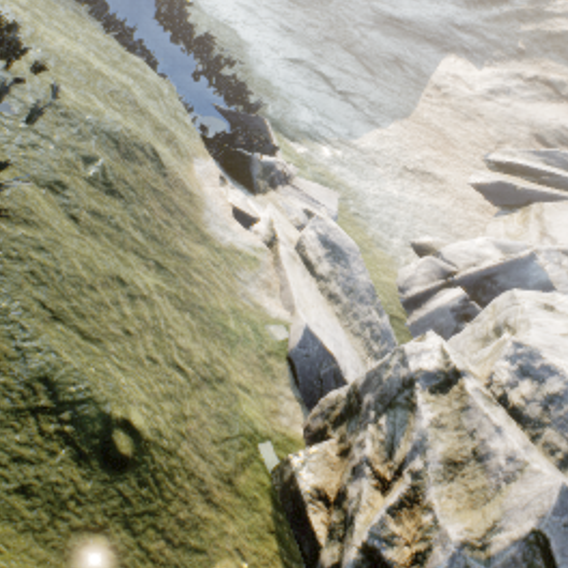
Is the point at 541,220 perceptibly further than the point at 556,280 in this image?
Yes

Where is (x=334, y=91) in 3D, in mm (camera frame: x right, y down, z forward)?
(1492, -5648, 19521)

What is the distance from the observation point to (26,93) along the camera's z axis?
7.15 metres

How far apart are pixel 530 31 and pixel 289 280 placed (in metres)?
26.4

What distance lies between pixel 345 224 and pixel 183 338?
7378mm

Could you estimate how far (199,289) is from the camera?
25.9ft

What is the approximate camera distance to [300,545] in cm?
652

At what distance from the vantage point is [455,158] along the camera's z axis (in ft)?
67.1

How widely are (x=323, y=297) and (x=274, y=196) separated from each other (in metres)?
2.97

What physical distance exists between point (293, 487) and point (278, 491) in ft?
0.59

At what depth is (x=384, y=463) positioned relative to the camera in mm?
6310

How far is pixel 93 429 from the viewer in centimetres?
533

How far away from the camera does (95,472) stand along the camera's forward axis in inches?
207

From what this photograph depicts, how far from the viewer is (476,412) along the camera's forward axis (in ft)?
19.7

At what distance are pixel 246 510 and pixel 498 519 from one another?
2161 mm

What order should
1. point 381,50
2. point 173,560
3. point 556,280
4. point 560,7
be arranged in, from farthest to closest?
1. point 560,7
2. point 381,50
3. point 556,280
4. point 173,560

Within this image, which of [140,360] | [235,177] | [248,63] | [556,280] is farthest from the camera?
[248,63]

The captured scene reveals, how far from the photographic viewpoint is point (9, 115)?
264 inches

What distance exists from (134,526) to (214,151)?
8.02 meters

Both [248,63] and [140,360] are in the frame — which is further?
[248,63]

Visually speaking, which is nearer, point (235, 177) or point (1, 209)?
point (1, 209)

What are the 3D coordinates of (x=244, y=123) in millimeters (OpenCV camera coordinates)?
(-777, -3364, 14241)

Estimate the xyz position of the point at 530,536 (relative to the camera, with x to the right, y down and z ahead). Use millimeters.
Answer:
(1677, 1656, 4774)
